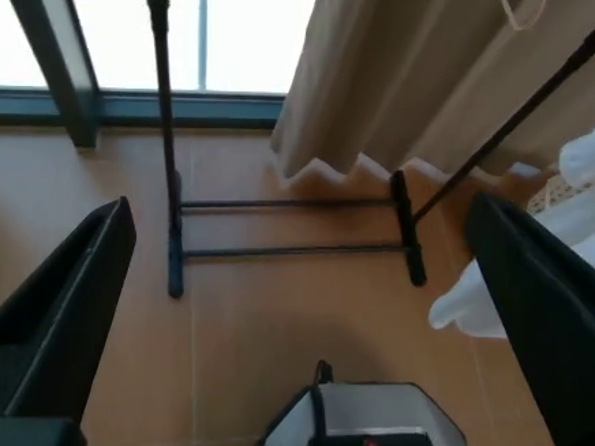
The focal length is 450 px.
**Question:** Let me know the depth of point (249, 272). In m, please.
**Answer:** Roughly 1.306 metres.

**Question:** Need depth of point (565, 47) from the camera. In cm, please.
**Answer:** I'd estimate 110.6 centimetres.

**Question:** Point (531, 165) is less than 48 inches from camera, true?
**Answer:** nope

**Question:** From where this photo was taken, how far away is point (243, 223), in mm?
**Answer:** Its depth is about 1359 millimetres.

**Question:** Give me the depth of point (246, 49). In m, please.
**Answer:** 1.311 metres.

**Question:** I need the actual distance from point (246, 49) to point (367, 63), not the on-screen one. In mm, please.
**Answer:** 407 millimetres

